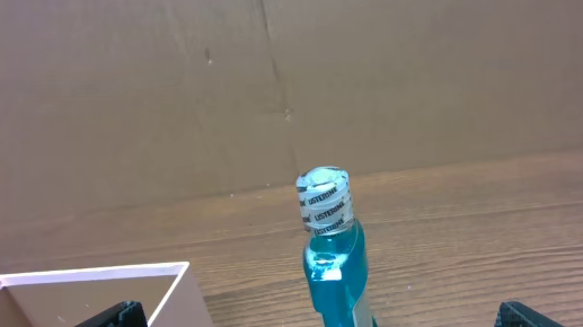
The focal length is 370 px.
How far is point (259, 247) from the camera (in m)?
0.482
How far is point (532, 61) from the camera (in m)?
0.527
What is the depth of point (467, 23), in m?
0.510
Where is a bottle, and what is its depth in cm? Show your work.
Location: (334, 253)
Opposite edges: (309, 285), (368, 276)
Span in pixels = √((368 − 309)² + (285 − 276)²) = 60 px
Actual span ≈ 3.6 cm
Distance from the camera = focal length × actual span ÷ span in pixels = 370 × 3.6 ÷ 60 = 22.2 cm
